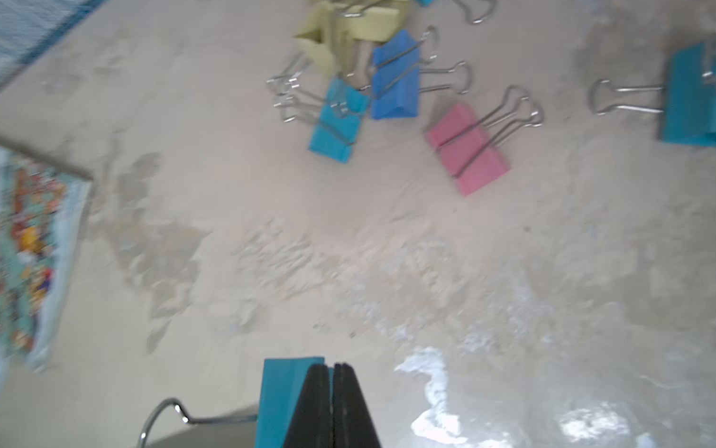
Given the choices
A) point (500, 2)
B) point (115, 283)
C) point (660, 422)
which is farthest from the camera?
point (115, 283)

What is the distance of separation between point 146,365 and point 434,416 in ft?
0.827

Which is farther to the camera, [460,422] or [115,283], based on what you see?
[115,283]

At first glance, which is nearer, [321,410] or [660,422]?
[321,410]

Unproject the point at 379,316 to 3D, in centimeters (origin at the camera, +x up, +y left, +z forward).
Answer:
(-6.2, -1.4, 24.2)

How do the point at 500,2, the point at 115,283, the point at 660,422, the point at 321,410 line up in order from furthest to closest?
the point at 115,283 → the point at 500,2 → the point at 660,422 → the point at 321,410

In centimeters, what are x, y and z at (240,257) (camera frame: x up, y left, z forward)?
(-2.7, 10.2, 26.8)

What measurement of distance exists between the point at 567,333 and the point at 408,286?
0.099 m

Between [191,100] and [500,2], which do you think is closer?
[500,2]

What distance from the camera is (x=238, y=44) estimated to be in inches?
10.85

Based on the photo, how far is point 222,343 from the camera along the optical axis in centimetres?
27.0

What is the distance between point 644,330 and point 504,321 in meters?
0.074

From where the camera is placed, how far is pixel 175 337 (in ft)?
0.919

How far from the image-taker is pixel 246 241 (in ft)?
0.878

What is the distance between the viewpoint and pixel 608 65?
0.708ft

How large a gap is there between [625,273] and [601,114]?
93 millimetres

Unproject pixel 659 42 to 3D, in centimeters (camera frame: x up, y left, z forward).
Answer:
(10.6, -18.6, 21.0)

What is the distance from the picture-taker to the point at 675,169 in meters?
0.207

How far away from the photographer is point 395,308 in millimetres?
240

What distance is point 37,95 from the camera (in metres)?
0.330

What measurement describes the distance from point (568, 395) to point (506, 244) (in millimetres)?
91

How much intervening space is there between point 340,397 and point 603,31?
0.264 meters

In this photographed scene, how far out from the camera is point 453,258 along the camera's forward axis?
0.233 metres
